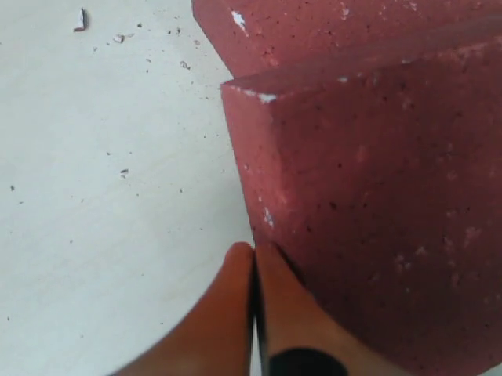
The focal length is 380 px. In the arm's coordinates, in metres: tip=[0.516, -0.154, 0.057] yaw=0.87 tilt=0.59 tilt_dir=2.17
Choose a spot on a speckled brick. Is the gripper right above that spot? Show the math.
Speckled brick: pixel (369, 148)
Where the gripper would land: (228, 264)
Offset right in the picture ≈ 0.022 m
Offset up in the picture ≈ 0.032 m
Picture right, in the arm's axes = (cos(yaw), sin(yaw)) = (cos(0.87), sin(0.87)) = (0.645, 0.764)
Picture up, in the arm's axes = (-sin(yaw), cos(yaw)) = (-0.764, 0.645)
Move = offset right × picture right + offset up × picture up = 0.022 × (0.645, 0.764) + 0.032 × (-0.764, 0.645) = (-0.010, 0.037) m
New position = tip + move = (0.516, -0.154) + (-0.010, 0.037) = (0.506, -0.117) m
Length of the move = √((-0.010)² + 0.037²) = 0.038 m
Lined up (within 0.02 m)? 0.038 ≥ 0.02, so no
